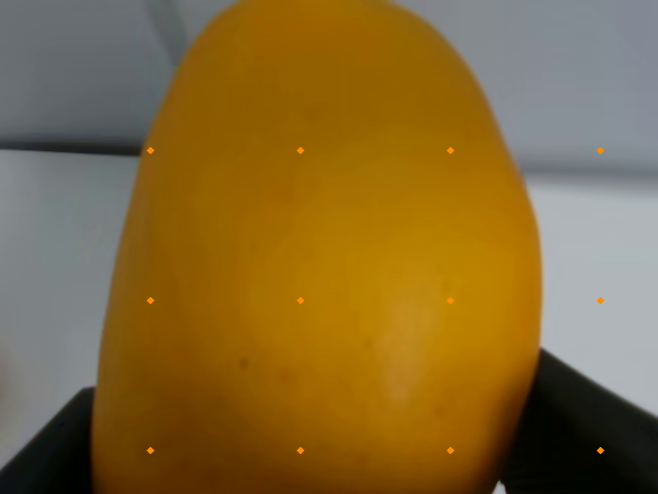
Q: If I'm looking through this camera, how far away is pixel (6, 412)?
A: 24 cm
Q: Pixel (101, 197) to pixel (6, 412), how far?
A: 11 cm
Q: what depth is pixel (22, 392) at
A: 24 cm
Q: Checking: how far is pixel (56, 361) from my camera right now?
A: 25 cm
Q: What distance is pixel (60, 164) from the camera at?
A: 28 cm
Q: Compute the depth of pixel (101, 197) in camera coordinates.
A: 28 cm
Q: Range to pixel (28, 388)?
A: 24 cm
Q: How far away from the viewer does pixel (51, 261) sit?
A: 26 cm
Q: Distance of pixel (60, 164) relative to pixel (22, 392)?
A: 12 cm
